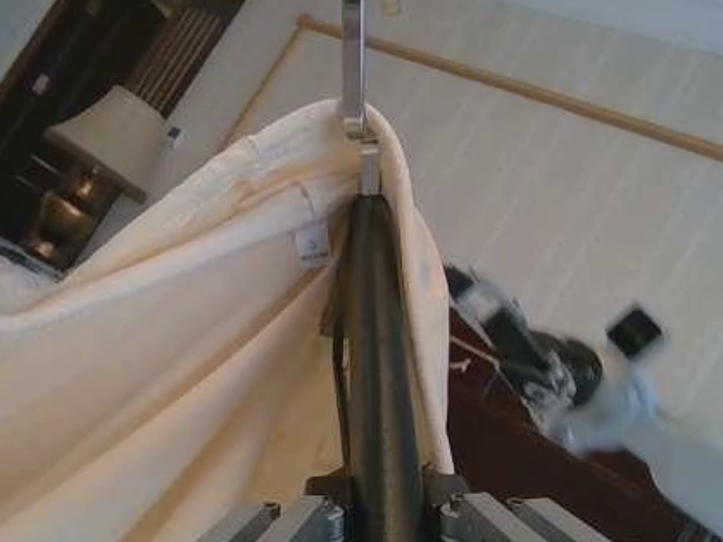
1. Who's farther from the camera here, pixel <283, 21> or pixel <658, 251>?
pixel <283, 21>
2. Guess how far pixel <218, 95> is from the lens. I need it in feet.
around 9.4ft
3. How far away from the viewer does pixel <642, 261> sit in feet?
around 6.5ft
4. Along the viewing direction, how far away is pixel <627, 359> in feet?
around 2.0ft
